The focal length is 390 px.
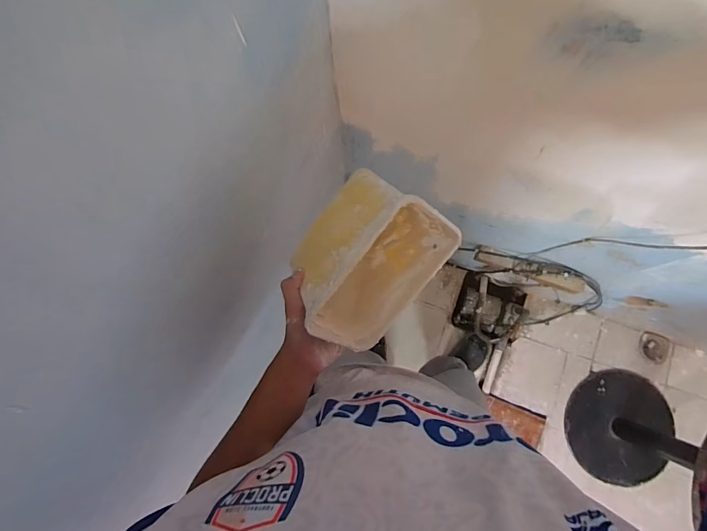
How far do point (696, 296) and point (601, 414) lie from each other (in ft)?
1.937

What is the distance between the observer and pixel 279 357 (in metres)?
0.497

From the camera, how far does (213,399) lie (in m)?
0.569

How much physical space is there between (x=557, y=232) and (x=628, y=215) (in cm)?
19.6

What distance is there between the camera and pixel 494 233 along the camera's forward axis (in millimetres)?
1084

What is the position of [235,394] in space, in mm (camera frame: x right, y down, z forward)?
(-191, 209, 635)

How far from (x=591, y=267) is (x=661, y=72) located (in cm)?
99.3

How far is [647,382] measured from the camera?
1.544 meters

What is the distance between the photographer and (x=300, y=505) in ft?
0.837

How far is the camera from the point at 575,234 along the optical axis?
3.019 feet

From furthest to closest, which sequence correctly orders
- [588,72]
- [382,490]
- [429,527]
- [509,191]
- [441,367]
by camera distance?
[441,367], [509,191], [588,72], [382,490], [429,527]

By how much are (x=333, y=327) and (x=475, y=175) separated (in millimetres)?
516

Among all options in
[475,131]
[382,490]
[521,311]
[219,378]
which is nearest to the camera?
[382,490]

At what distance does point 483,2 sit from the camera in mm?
412

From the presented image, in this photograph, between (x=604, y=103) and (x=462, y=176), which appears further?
(x=462, y=176)

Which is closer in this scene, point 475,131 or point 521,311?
point 475,131

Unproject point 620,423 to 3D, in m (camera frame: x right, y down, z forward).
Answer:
(1.059, 0.626, 1.499)

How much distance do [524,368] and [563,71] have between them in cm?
136.2

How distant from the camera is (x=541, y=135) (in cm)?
61.1

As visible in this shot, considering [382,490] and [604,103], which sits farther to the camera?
[604,103]

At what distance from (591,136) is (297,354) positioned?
523mm

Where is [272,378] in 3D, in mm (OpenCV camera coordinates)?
(-101, 142, 490)

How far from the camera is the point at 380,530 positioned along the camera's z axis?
0.232m
